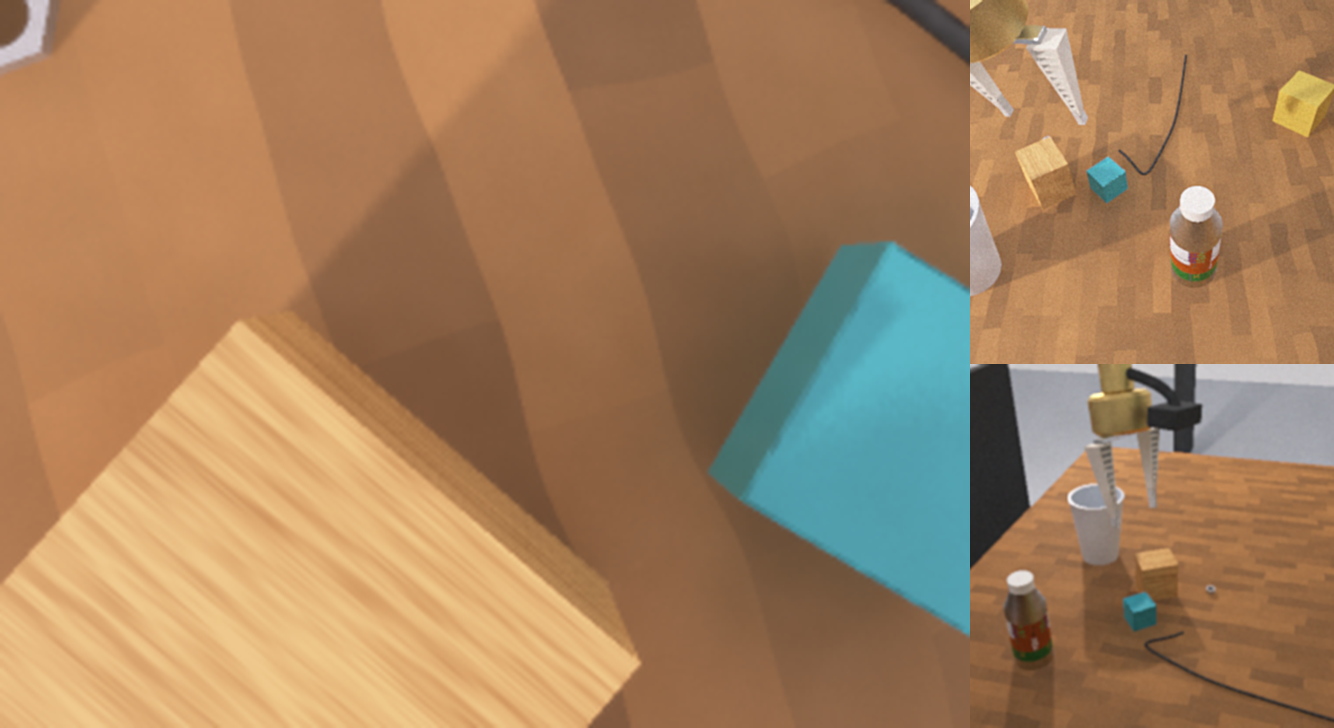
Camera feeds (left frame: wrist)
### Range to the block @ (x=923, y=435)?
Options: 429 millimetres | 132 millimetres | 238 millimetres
238 millimetres

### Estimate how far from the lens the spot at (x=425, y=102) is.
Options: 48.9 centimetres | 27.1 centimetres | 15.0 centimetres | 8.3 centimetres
27.1 centimetres

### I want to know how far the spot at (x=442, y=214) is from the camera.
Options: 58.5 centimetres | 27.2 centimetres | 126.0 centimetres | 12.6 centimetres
27.2 centimetres

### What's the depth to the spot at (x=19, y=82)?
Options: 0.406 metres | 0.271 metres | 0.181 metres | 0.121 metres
0.271 metres

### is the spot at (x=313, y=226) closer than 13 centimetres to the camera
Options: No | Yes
No

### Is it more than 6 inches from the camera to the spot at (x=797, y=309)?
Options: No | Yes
Yes

